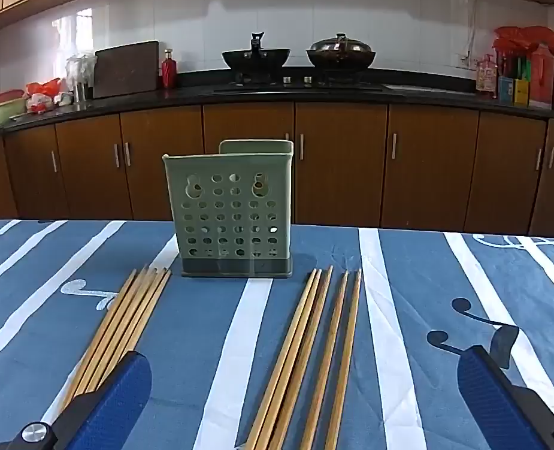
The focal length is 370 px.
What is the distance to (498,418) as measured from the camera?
7.2 centimetres

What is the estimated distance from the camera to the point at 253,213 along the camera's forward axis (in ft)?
1.284

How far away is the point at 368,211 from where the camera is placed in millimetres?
1607

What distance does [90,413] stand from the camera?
7.2 cm

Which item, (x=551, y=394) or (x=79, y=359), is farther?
(x=79, y=359)

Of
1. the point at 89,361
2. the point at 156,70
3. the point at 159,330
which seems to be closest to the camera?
the point at 89,361

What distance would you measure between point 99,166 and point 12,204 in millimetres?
655

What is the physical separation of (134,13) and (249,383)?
222.8 cm

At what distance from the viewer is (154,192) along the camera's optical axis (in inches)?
64.03

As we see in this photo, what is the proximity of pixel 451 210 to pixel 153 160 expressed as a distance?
1.367m

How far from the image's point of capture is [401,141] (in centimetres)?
146.8

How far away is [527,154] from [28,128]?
95.74 inches

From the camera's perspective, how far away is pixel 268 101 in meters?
1.445

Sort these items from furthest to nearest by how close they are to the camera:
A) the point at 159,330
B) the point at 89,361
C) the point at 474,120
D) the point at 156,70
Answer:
the point at 156,70 → the point at 474,120 → the point at 159,330 → the point at 89,361

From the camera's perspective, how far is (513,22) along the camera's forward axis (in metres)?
1.643

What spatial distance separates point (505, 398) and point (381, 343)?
0.830 feet

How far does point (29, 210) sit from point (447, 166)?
212.5 centimetres

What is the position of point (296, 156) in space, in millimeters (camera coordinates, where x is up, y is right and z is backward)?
(285, 78, -1530)

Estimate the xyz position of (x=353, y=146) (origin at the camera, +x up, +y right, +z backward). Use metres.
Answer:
(0.329, 0.315, -1.495)

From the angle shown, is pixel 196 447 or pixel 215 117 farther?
pixel 215 117

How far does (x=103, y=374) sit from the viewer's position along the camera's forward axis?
0.276 metres

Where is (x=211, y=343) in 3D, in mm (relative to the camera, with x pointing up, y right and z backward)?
(-107, -61, -322)

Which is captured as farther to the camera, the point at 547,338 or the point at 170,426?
the point at 547,338
